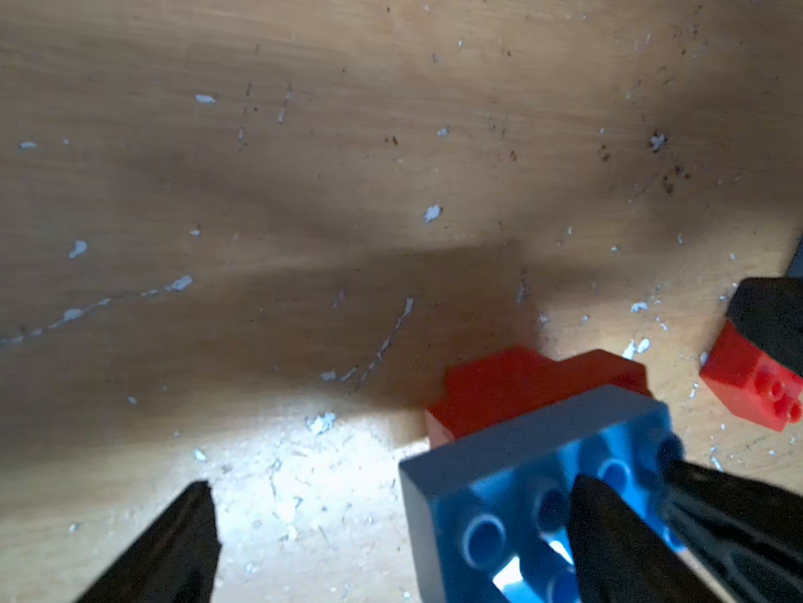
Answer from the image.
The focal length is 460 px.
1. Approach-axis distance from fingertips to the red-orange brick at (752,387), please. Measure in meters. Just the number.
0.076
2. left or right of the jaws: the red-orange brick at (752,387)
right
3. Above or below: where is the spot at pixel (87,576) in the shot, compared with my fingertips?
below
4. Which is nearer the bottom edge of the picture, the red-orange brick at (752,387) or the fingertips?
the fingertips
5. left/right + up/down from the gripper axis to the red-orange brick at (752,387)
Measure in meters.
0.146 right and 0.043 down
